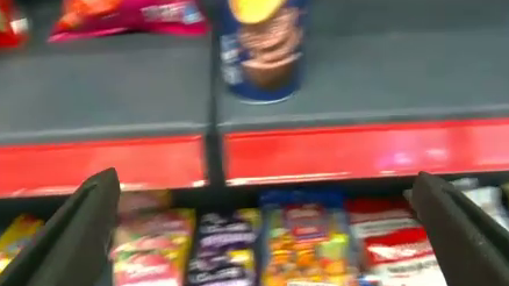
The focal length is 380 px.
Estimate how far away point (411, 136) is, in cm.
28.1
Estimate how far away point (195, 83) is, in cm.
33.5
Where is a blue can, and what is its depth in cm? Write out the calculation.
Location: (262, 29)
Edge pixels: (221, 41), (302, 44)
Size in the image = √((302 - 221)² + (44 - 41)²) = 81 px
Real size ≈ 6.1 cm
Depth = focal length · real size / size in the image = 380 · 6.1 / 81 = 28.6 cm
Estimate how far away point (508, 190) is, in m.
0.76
